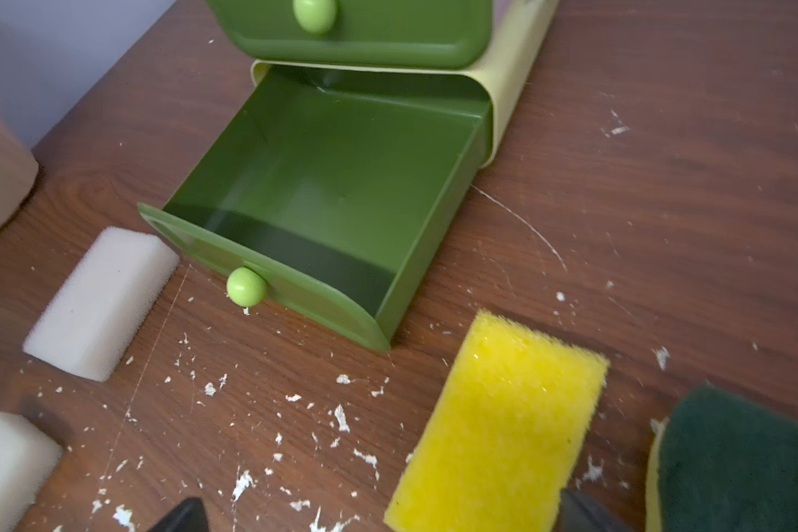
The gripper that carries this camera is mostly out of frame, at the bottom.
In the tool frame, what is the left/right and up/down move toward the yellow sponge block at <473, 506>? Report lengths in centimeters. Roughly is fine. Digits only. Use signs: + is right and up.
[5, -7]
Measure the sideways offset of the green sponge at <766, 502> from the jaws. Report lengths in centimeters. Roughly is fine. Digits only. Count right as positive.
16
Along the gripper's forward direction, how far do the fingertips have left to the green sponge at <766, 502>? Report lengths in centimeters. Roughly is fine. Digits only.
4
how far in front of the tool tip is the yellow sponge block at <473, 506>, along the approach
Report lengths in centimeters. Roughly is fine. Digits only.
6
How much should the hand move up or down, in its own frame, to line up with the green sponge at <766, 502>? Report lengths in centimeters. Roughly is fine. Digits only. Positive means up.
-5
